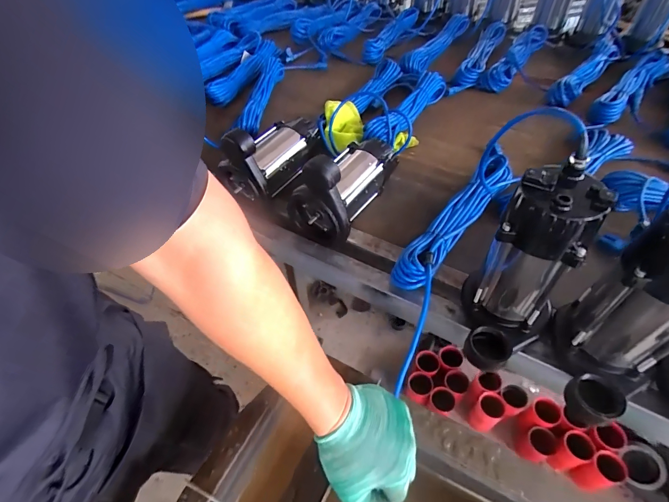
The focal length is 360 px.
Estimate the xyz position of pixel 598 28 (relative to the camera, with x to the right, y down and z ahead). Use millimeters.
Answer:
(752, -635, 1027)

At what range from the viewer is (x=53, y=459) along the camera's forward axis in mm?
313

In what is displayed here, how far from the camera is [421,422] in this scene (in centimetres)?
45.4

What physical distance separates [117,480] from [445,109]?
3.320 feet

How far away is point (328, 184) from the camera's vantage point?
1.788 ft

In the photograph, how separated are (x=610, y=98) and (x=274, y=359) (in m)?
0.96

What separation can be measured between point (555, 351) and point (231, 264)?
0.45m

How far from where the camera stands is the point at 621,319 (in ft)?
1.38

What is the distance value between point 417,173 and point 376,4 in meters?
0.81

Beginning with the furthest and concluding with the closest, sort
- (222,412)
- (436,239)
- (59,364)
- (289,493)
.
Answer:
(222,412) > (436,239) > (289,493) > (59,364)

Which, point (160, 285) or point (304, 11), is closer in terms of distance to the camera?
point (160, 285)

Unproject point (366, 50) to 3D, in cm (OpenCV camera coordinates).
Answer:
(9.3, -58.7, 105.6)

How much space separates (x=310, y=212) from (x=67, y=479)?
465 mm

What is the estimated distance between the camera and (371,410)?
39.2cm

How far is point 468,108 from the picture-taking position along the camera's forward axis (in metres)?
0.95

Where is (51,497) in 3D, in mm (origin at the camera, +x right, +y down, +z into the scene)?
(-263, 229, 335)

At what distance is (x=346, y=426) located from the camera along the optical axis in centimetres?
37.2

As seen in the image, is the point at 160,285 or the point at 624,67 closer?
the point at 160,285

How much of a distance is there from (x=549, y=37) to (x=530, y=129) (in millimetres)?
505

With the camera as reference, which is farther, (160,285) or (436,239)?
(436,239)

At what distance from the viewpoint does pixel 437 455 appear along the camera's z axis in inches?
17.73

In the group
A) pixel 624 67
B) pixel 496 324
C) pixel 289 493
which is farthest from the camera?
pixel 624 67

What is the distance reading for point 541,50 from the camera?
1057mm
